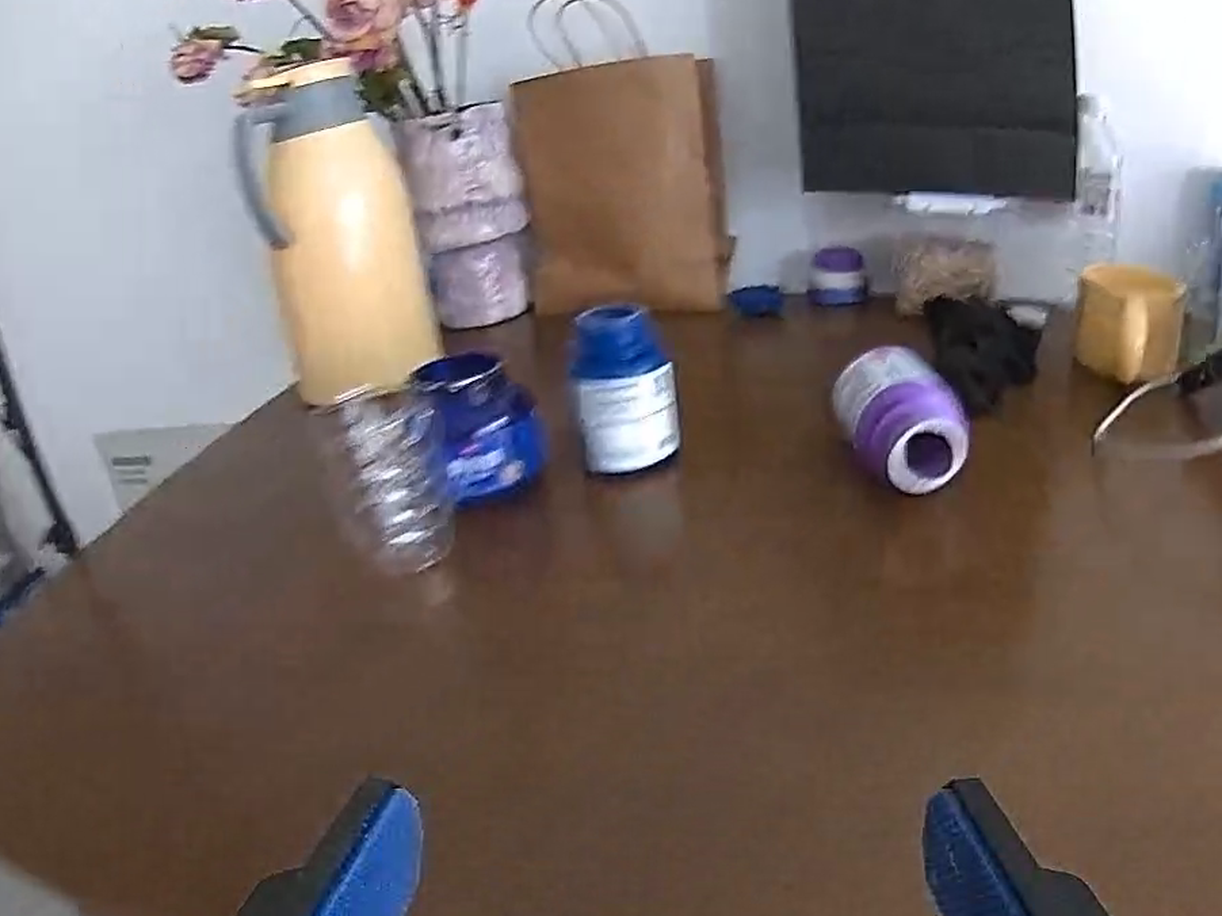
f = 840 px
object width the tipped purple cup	6.9 centimetres
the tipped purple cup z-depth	43.8 centimetres
